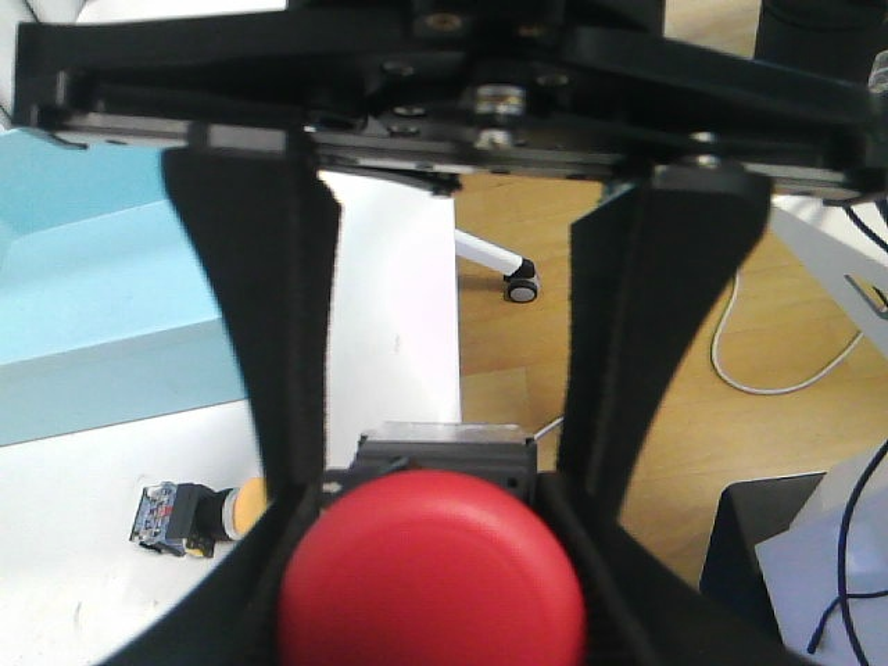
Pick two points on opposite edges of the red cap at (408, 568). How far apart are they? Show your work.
Actual size ≈ 3.4 cm
Opposite edges: (287, 568), (572, 568)
Apparent size = 572 − 287 = 285 px
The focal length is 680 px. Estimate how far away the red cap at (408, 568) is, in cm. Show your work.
Distance = focal length × actual size / apparent size = 680 × 3.4 / 285 = 8.1 cm
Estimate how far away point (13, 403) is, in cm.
43.6
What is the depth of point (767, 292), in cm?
131.6
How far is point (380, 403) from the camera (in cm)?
43.7
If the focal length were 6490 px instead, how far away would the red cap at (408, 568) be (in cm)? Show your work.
Distance = focal length × actual size / apparent size = 6490 × 3.4 / 285 = 77.4 cm
